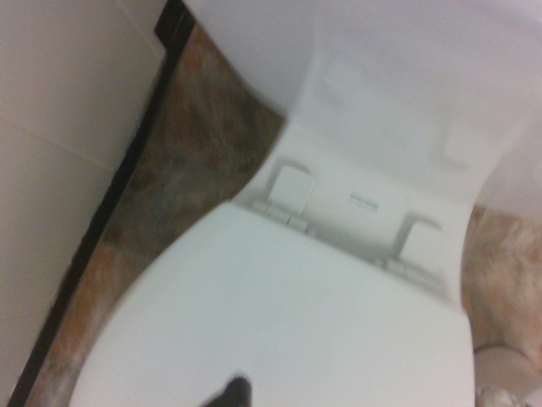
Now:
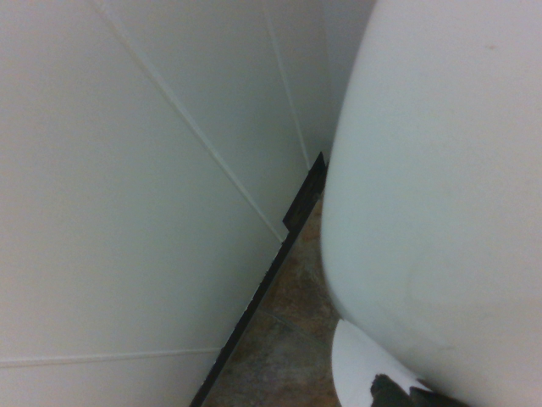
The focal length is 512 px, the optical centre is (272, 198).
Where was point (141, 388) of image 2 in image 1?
[25, 164]
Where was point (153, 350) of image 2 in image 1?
[30, 124]
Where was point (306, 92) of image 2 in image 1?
out of view
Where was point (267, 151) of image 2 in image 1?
out of view
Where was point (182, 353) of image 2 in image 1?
[66, 148]
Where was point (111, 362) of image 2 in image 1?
out of view
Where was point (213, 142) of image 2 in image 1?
out of view
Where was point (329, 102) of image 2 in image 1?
out of view
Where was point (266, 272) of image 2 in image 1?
[150, 99]
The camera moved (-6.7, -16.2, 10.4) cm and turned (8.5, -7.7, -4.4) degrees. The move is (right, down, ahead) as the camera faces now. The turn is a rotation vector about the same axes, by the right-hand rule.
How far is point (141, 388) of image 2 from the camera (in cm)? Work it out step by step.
Match in image 1: (25, 164)
Lens distortion: small
Without the rotation = (25, 164) rotated by (-8.5, 7.7, 4.4) degrees = (106, 225)
Parallax in y = 225 - 388 = -163 px
Pixels from centre = 225 - 198 = 27 px
Depth = (focal length * move down - pixels from centre * move ahead) / parallax = (512 * (-16.2) - 27 * 10.4) / (-163) = (-8294.4 - 280.8) / (-163) = -8575.2 / (-163) = 52.6 cm
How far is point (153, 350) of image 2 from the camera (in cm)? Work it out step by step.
Match in image 1: (30, 124)
Lens distortion: small
Without the rotation = (30, 124) rotated by (-8.5, 7.7, 4.4) degrees = (115, 188)
Parallax in y = 188 - 350 = -162 px
Pixels from centre = 188 - 198 = -10 px
Depth = (focal length * move down - pixels from centre * move ahead) / parallax = (512 * (-16.2) - (-10) * 10.4) / (-162) = (-8294.4 - (-104)) / (-162) = -8190.4 / (-162) = 50.6 cm
